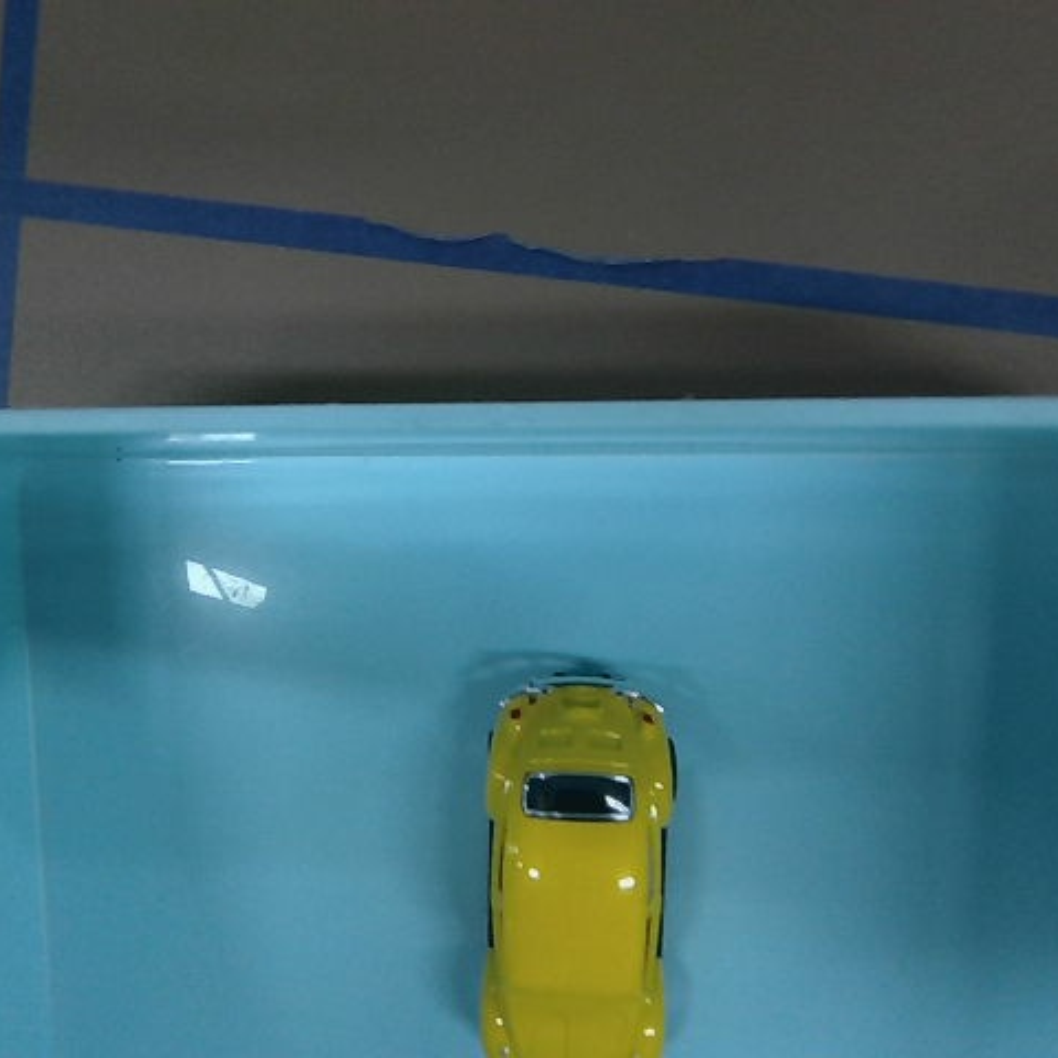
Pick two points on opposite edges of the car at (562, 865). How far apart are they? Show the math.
True span ~ 4.1 cm
Opposite edges: (488, 864), (665, 868)
Apparent span = sqrt((665 - 488)**2 + (868 - 864)**2) = 177 px
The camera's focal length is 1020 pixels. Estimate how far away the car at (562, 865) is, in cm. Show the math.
Distance = focal length * true span / apparent span = 1020 * 4.1 / 177 = 23.6 cm
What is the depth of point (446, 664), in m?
0.276
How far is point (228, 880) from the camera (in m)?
0.290
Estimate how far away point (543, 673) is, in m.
0.273
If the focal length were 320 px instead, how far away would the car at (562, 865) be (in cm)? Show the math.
Distance = focal length * true span / apparent span = 320 * 4.1 / 177 = 7.4 cm
